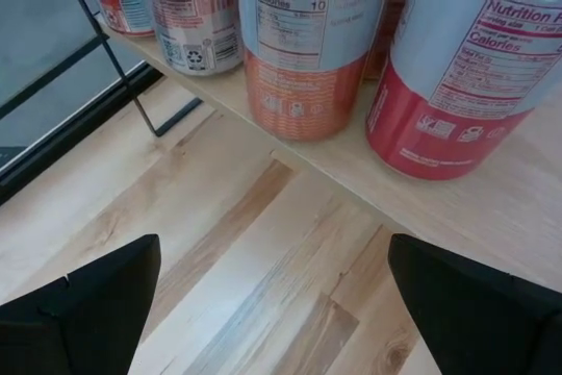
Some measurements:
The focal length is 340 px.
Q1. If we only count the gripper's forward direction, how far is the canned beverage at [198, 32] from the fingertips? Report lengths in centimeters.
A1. 11.5 cm

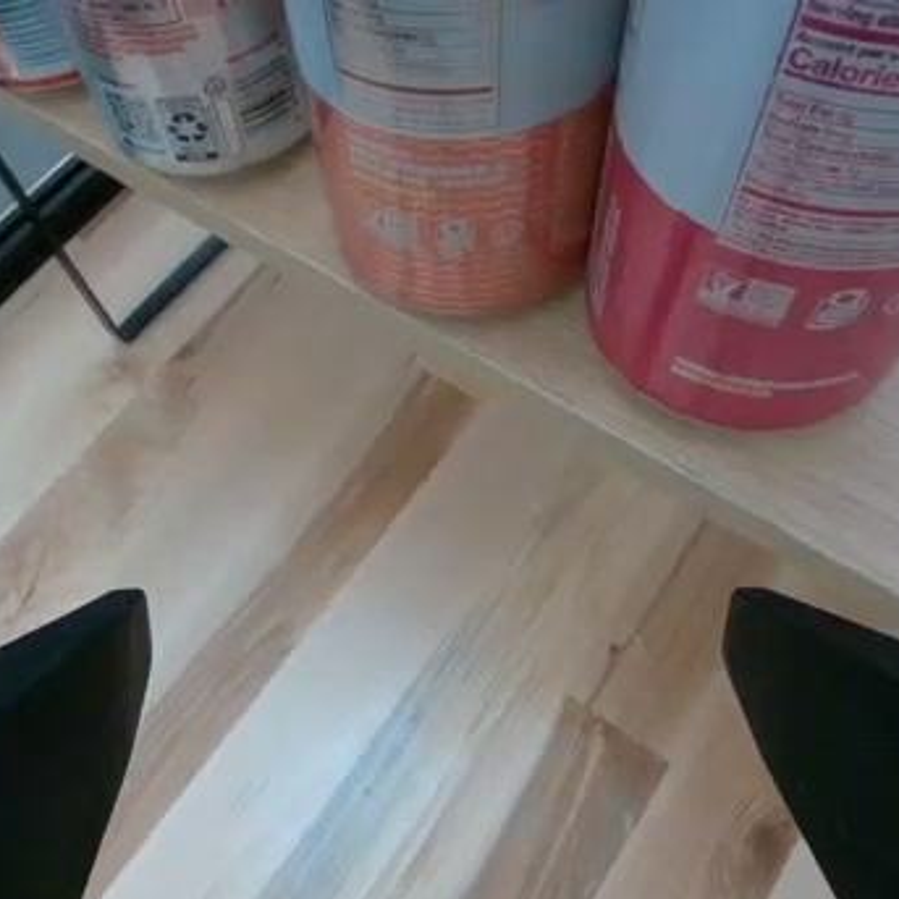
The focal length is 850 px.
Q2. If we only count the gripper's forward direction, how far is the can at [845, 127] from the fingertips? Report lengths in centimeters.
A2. 2.4 cm

